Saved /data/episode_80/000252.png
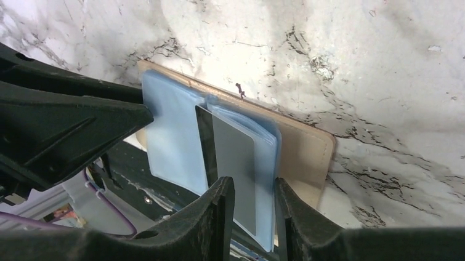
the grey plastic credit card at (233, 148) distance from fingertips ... 0.026m
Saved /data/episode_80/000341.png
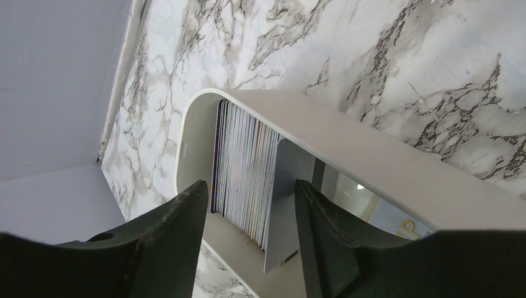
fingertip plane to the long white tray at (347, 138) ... 0.008m
